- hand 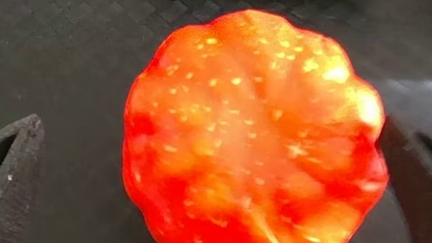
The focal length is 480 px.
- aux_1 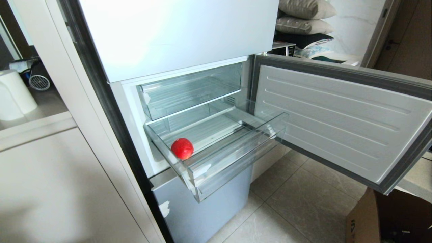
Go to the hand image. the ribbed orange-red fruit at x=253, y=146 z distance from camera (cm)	12.8
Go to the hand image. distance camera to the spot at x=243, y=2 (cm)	23.5
